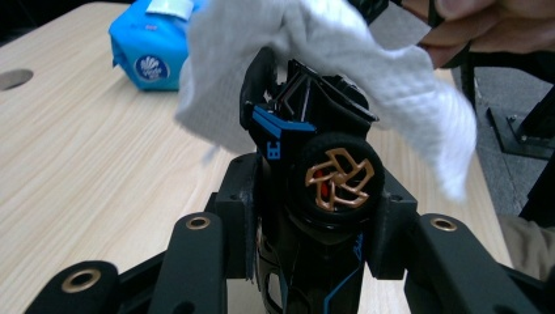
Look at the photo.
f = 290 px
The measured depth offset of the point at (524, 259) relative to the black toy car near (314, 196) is 208 mm.
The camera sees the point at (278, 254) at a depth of 86 mm.
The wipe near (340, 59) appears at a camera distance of 86 mm.
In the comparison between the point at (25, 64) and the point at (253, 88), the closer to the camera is the point at (253, 88).
